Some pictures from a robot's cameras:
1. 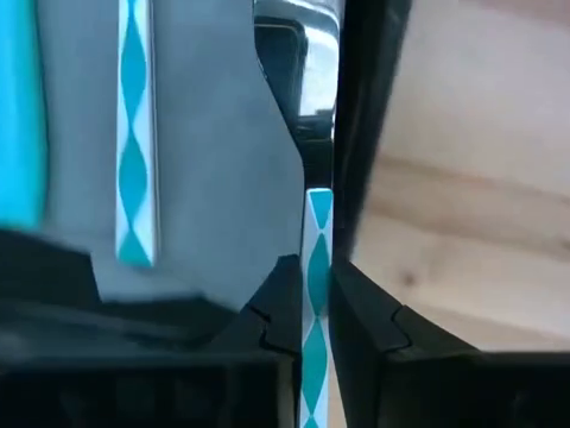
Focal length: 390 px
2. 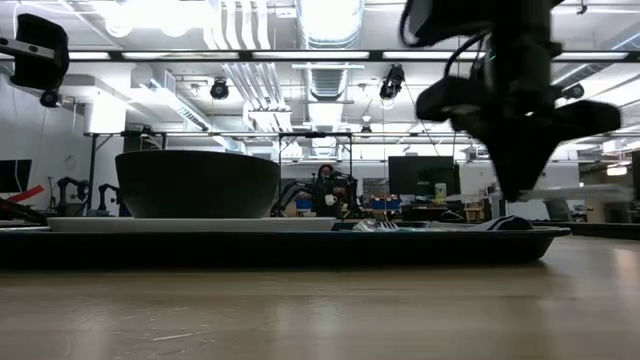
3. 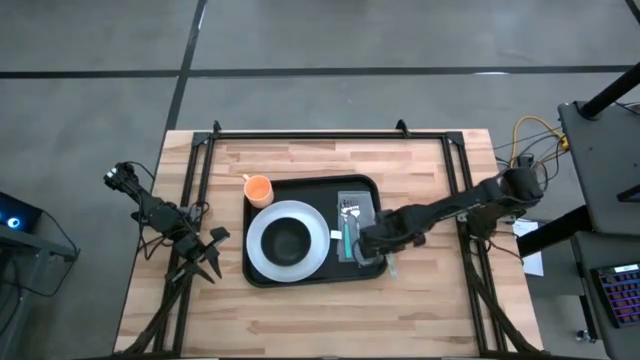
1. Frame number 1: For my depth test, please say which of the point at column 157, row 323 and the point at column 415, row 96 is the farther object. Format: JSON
{"answer": "point at column 157, row 323"}
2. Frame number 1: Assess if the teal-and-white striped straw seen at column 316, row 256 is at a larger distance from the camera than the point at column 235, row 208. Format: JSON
{"answer": false}
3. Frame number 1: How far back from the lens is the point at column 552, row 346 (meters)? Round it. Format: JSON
{"answer_m": 0.17}
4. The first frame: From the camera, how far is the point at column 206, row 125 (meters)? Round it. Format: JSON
{"answer_m": 0.14}
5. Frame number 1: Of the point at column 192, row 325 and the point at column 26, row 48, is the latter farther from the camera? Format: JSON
{"answer": false}
